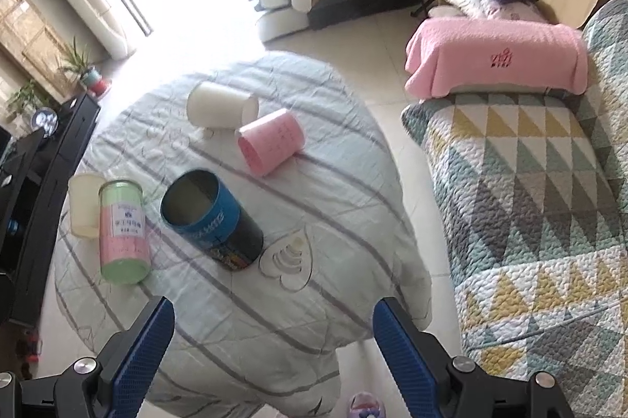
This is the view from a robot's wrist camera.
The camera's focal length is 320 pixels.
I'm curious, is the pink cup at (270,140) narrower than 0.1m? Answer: yep
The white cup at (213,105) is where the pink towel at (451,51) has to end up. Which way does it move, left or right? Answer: left
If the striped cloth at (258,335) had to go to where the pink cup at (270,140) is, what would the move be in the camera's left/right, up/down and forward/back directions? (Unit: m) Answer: right 0.012 / up 0.213 / forward 0.046
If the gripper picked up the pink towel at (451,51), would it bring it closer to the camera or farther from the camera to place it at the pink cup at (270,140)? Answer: closer
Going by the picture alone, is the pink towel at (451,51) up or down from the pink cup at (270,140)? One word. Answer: up
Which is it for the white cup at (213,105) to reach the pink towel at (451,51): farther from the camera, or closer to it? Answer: farther
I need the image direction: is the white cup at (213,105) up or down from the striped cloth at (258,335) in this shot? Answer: up
